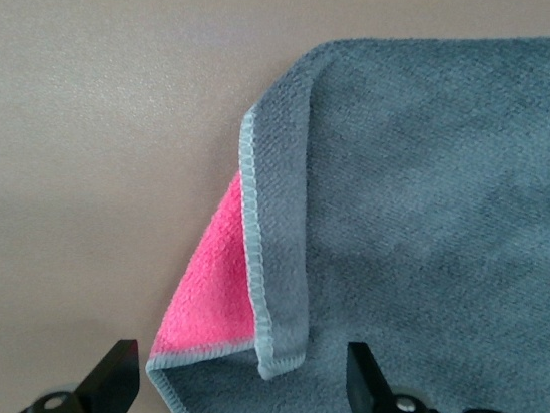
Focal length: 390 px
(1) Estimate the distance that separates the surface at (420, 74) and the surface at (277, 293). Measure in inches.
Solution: About 4.1 inches
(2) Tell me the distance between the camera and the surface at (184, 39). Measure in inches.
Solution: About 6.5 inches
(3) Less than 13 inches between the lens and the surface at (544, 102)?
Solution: Yes
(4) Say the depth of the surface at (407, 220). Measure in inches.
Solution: About 6.6 inches
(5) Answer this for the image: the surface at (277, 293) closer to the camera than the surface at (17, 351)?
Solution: Yes
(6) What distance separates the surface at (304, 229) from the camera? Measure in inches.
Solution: About 6.1 inches
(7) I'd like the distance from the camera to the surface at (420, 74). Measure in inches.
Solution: About 6.1 inches
